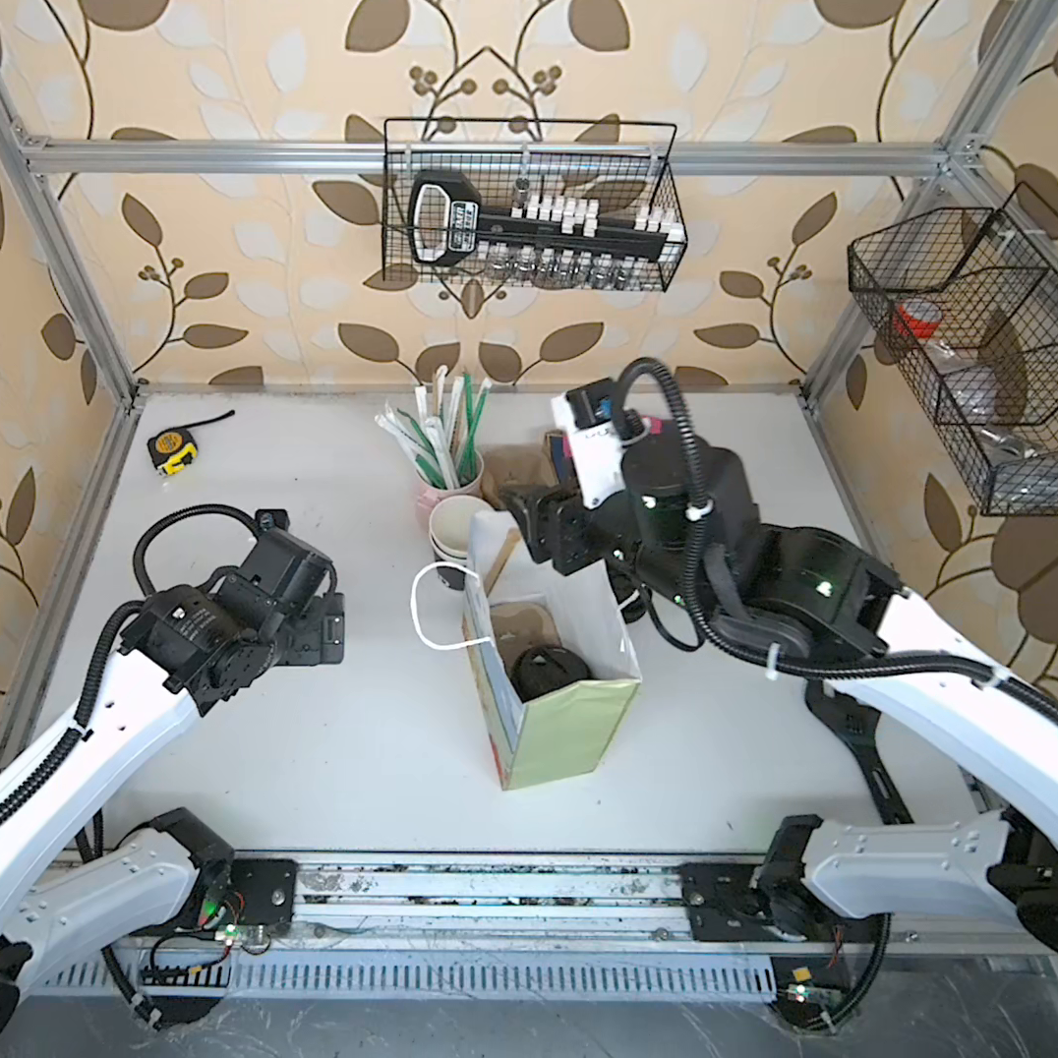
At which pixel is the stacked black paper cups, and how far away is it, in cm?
(448, 536), 89.8 cm
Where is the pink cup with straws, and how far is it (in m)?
(436, 438), 0.884 m
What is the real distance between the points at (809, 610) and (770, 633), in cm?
2.6
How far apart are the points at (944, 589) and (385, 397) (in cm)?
84.9
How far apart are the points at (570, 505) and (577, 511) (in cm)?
0.7
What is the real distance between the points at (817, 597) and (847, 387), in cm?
92.3
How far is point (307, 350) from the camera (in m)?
1.206
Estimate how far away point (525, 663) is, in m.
0.787
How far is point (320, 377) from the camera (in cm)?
125.1
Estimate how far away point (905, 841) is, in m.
0.564
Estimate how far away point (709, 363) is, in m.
1.215
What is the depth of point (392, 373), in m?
1.235
